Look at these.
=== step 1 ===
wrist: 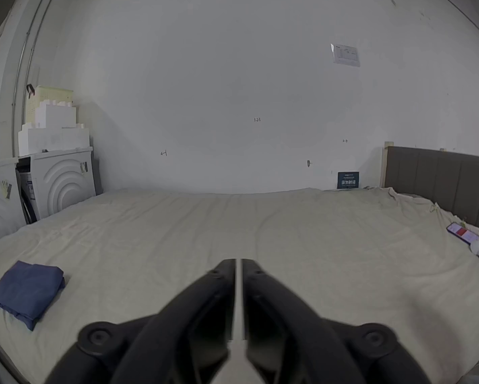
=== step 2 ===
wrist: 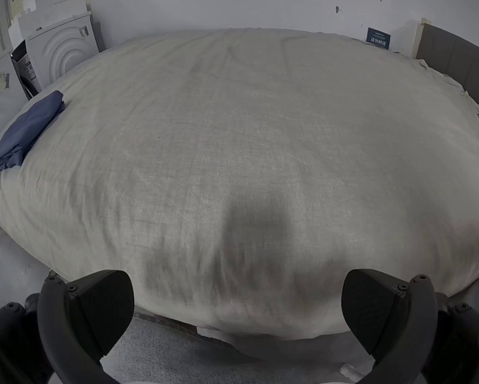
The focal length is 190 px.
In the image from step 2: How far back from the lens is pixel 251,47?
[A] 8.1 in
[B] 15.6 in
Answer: [B]
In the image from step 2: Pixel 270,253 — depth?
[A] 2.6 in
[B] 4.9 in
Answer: [B]
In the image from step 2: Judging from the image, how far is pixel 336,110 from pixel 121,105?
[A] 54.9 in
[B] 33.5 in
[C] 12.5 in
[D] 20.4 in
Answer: [C]
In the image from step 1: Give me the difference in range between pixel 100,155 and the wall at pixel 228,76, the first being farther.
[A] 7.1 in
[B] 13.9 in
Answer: [A]
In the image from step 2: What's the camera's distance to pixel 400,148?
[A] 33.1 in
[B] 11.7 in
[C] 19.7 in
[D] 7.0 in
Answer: [D]
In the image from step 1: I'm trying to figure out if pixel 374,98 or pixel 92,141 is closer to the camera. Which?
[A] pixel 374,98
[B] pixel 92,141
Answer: [A]
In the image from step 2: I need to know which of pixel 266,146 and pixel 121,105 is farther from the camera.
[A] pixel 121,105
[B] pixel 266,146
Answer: [A]
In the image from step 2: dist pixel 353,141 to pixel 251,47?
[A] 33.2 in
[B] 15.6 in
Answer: [B]
